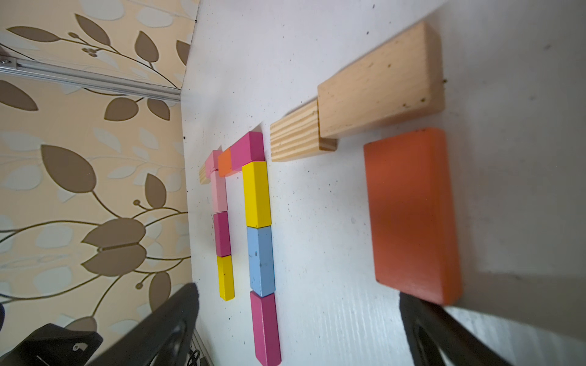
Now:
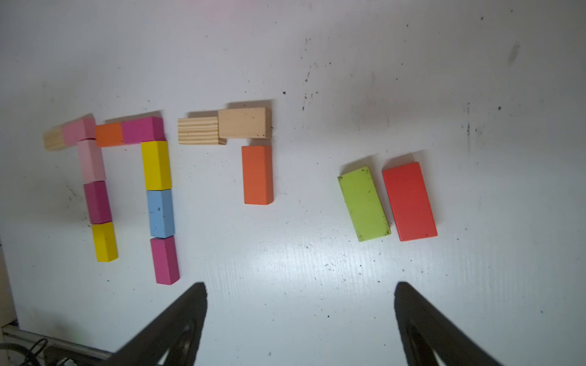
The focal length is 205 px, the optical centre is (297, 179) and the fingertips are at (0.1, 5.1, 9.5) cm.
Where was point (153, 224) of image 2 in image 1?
[252, 272]
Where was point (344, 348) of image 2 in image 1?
out of view
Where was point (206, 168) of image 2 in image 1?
[308, 195]
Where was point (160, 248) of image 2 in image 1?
[258, 309]
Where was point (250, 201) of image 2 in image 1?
[388, 279]
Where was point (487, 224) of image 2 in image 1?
out of view
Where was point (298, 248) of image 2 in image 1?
out of view
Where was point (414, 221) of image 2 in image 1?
out of view
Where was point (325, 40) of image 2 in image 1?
out of view
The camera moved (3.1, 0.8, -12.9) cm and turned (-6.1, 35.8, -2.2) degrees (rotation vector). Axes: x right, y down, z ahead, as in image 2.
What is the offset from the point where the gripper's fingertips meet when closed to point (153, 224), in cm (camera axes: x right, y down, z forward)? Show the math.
In image 1: (252, 272)
Lens distortion: small
Corrected for the turn = (252, 272) rotated by (6.1, -35.8, 2.2) degrees = (71, 276)
Shift in x = 71 − 153 = -82 px
Pixels from centre = 71 − 297 = -226 px
Depth = (focal length × move right − pixels from centre × move ahead) / shift = (205 × 3.1 − (-226) × (-12.9)) / (-82) = (635.5 − 2915.4) / (-82) = -2279.9 / (-82) = 27.8 cm
Right of the camera ≈ -19.7 cm
Down from the camera ≈ 5.7 cm
Offset = (right, down, depth) − fingertips = (-19.7, 5.7, 27.8) − (0.1, 5.1, 9.5) = (-19.8, 0.6, 18.3) cm
Between the fingers? no
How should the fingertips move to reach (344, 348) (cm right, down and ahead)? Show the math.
In image 1: out of view, so can't triangulate
Estimated depth ≈ 22.4 cm
Right of the camera ≈ 5.0 cm
Down from the camera ≈ 17.3 cm
Offset = (right, down, depth) − fingertips = (5.0, 17.3, 22.4) − (0.1, 5.1, 9.5) = (4.9, 12.2, 12.9) cm
Between the fingers? no
